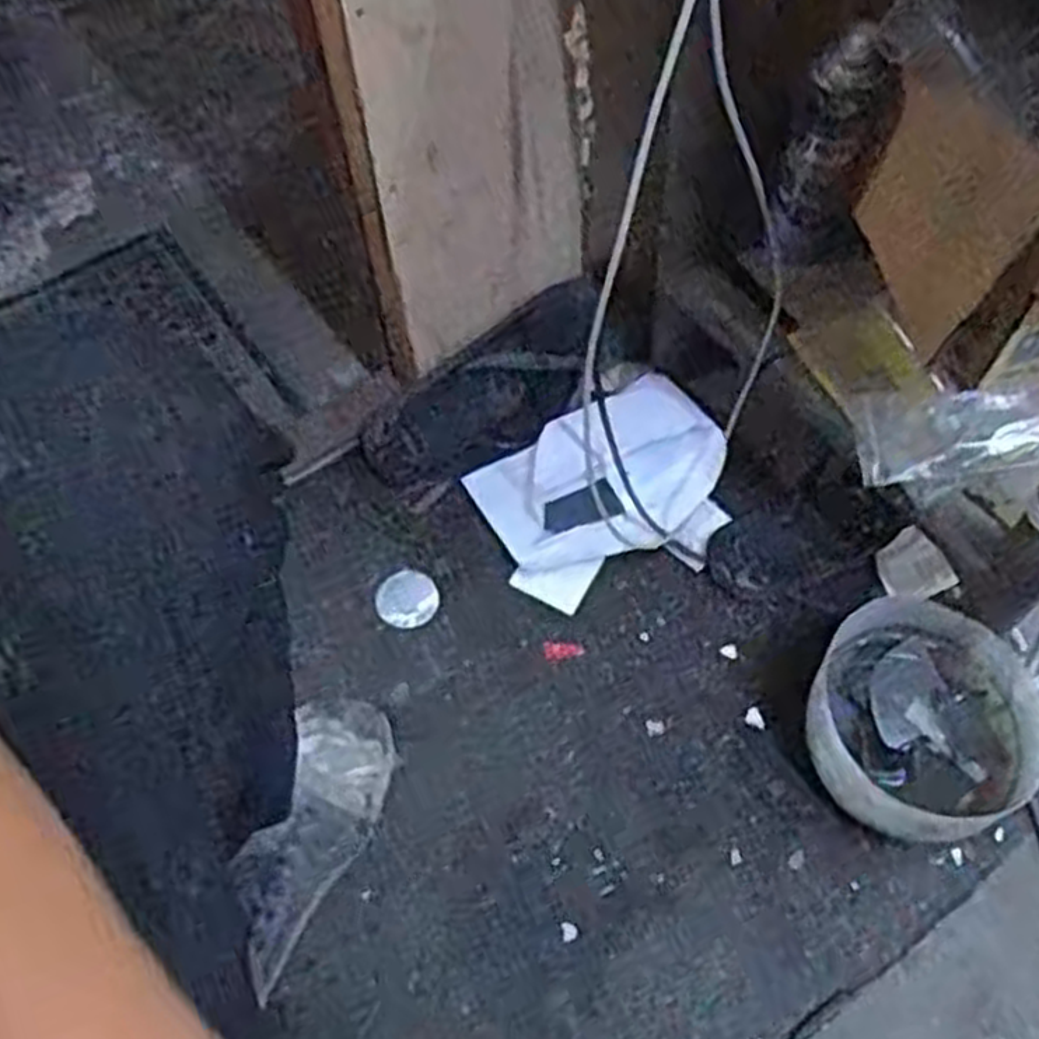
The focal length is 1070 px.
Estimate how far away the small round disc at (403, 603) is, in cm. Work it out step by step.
Edges: (374, 600), (441, 600)
Physical size ~ 5.4 cm
Size in pixels = 441 - 374 = 67 px
Distance from the camera = focal length * physical size / size in pixels = 1070 * 5.4 / 67 = 86.2 cm
